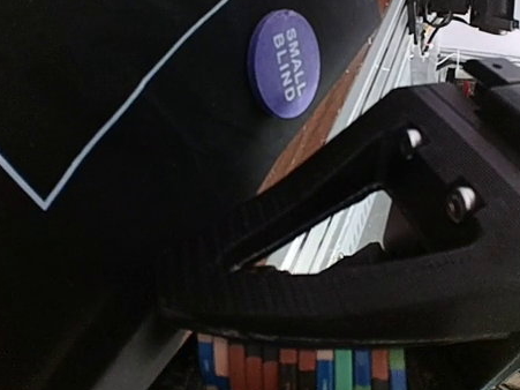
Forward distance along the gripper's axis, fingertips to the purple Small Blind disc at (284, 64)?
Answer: Around 9.9 cm.
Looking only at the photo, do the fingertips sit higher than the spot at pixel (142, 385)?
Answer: Yes.
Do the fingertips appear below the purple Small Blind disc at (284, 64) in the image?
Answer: Yes.
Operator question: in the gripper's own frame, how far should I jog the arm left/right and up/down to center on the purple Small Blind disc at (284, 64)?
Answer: Left 0.9 cm and up 4.7 cm.
